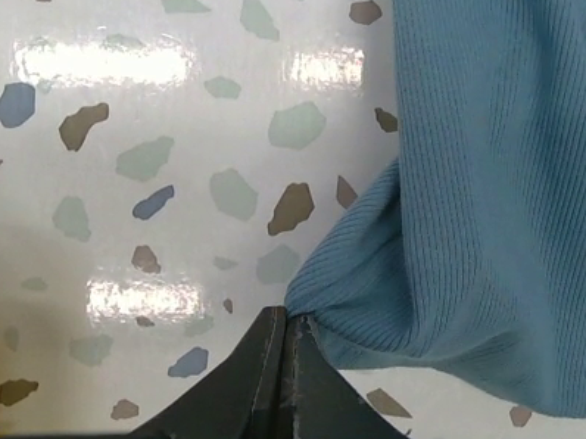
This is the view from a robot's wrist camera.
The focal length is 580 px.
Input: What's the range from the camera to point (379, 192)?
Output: 17.0 centimeters
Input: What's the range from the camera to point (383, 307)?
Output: 16.5 centimeters
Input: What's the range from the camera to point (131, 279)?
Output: 19.8 centimeters
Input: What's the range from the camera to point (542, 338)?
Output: 17.8 centimeters
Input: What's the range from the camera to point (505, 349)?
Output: 17.8 centimeters
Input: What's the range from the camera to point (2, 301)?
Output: 19.9 centimeters
